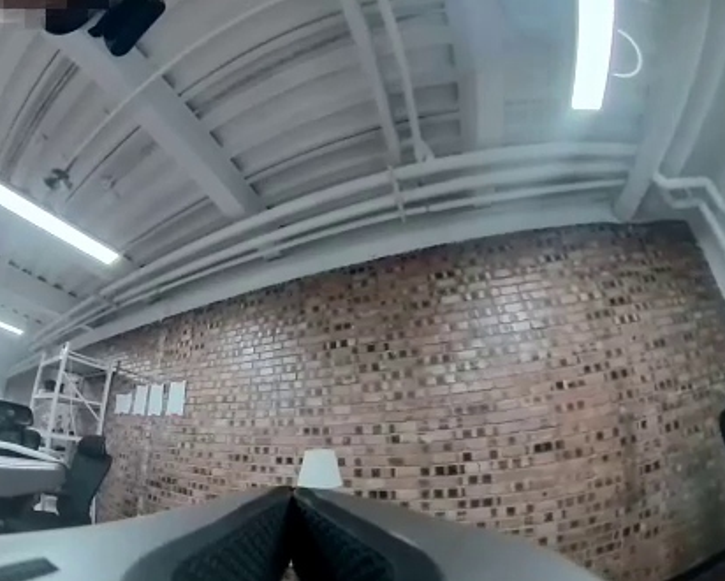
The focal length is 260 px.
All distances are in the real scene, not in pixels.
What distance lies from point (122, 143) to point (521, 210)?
2.635 metres

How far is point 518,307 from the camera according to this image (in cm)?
147.9

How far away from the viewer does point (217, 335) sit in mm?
1833

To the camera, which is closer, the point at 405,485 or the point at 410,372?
the point at 405,485

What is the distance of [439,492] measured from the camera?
3.543ft

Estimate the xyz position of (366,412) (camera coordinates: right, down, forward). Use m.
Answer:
(0.045, 0.652, 1.349)

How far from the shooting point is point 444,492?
3.527ft

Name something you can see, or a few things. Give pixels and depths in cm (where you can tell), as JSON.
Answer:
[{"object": "white shelving rack", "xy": [74, 402]}, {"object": "red brick wall", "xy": [523, 361], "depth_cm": 132.6}]

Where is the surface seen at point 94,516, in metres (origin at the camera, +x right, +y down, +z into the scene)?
(-2.458, 2.078, 1.068)

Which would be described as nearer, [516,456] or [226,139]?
[516,456]

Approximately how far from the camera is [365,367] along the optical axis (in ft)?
4.878

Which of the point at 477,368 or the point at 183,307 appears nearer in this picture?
the point at 477,368

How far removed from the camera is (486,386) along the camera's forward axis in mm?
1306

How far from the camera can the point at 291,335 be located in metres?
1.691

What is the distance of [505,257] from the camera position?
1.646 meters

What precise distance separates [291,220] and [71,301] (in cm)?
321.0

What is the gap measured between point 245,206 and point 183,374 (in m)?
1.388

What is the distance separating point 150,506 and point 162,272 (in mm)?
2087
